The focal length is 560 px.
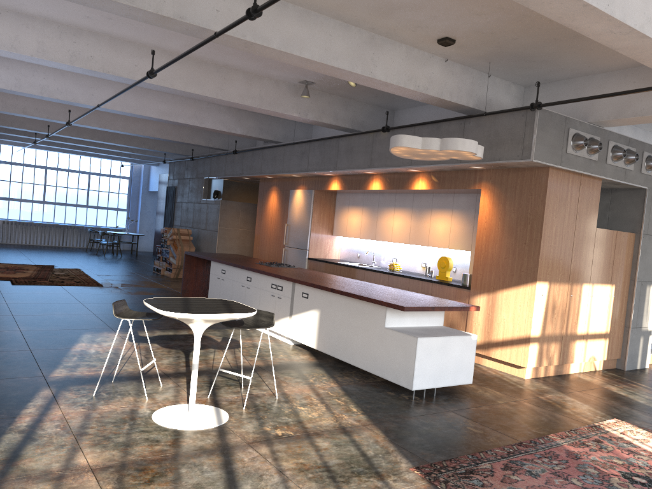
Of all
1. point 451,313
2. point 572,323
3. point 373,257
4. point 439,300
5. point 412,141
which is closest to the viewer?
point 412,141

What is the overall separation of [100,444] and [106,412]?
0.69 metres

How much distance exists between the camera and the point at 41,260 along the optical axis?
52.7 feet

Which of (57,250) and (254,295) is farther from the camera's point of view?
(57,250)

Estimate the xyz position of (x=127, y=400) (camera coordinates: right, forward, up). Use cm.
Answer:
(-197, 499, -127)

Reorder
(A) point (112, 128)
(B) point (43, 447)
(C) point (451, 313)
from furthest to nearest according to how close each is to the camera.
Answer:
(A) point (112, 128) → (C) point (451, 313) → (B) point (43, 447)

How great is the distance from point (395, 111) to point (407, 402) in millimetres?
6311

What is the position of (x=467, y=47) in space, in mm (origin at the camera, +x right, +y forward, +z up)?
(1382, 6668, 2476)

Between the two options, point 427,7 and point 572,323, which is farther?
point 572,323

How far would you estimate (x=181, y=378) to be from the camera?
5.81 m

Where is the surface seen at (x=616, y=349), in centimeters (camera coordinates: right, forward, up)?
(394, 835, -137)

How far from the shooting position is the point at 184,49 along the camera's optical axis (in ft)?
25.8

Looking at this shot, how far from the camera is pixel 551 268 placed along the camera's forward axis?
726 centimetres

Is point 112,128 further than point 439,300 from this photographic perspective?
Yes

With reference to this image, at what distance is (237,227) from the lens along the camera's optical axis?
575 inches

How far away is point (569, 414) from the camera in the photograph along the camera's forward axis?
587 centimetres

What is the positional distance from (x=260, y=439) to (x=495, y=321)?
4206mm

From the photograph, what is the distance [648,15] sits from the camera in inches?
177

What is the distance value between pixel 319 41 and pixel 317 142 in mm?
4541

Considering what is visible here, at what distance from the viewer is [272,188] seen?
42.9 ft

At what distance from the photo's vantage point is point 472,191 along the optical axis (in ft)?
27.6

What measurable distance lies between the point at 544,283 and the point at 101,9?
5779 millimetres

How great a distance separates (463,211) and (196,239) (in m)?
8.92
